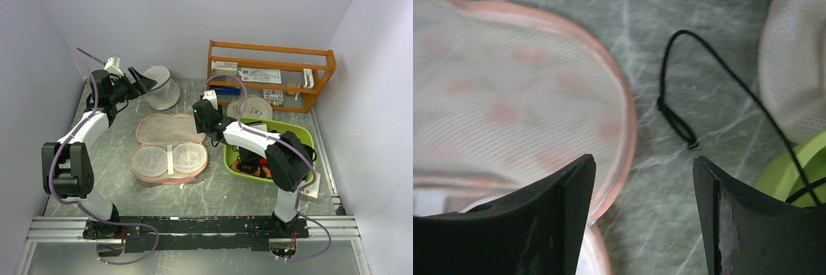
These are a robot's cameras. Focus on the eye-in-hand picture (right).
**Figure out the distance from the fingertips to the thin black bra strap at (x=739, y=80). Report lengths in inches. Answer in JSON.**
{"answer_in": 6}

